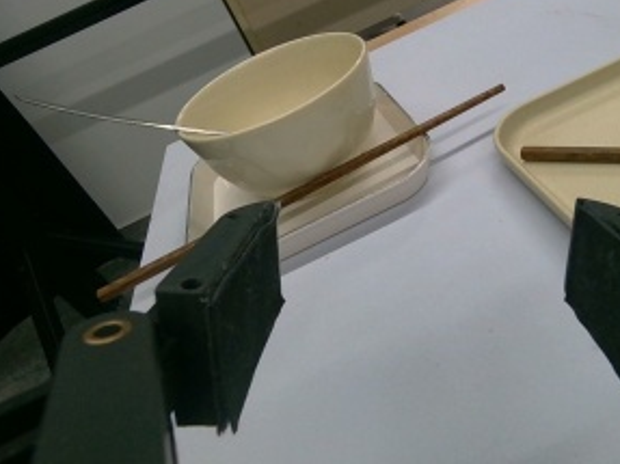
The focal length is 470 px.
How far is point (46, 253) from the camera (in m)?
1.210
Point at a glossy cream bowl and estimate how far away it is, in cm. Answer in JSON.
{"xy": [294, 130], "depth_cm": 23.6}
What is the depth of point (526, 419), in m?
0.151
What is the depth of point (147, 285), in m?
0.282
